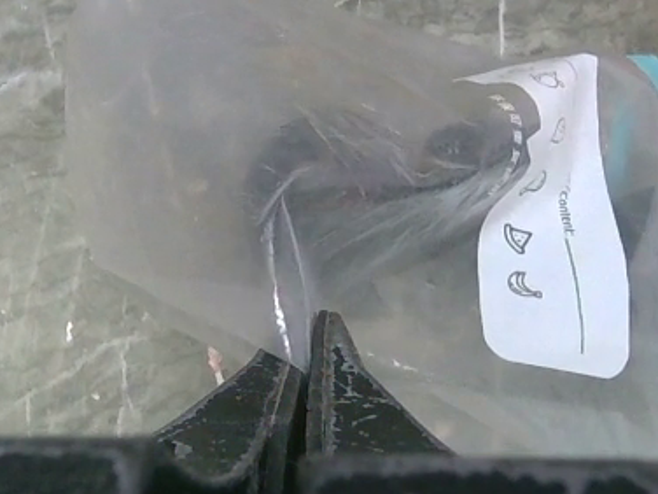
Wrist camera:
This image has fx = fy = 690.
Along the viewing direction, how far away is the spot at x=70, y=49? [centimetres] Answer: 27.3 cm from the camera.
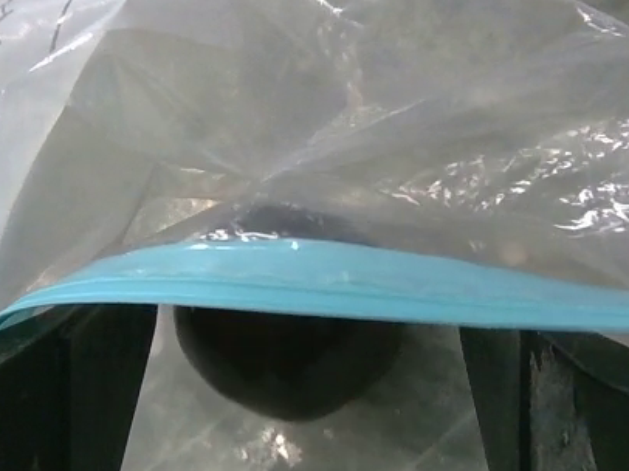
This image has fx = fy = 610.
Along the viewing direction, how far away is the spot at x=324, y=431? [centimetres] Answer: 19.3 cm from the camera.
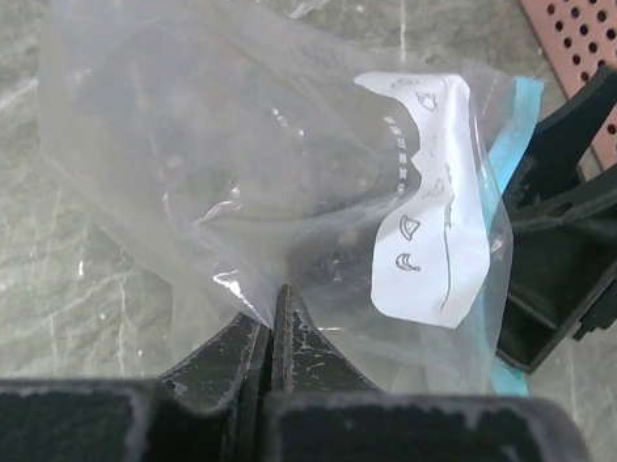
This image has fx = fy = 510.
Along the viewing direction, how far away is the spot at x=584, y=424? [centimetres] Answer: 32.3 cm from the camera.
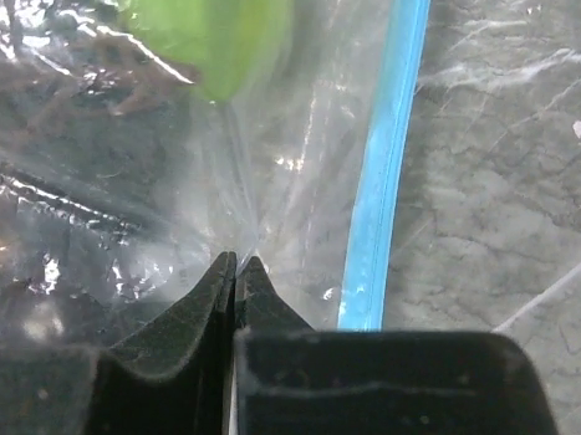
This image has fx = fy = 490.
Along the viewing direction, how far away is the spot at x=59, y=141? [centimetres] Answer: 19.6 cm from the camera.
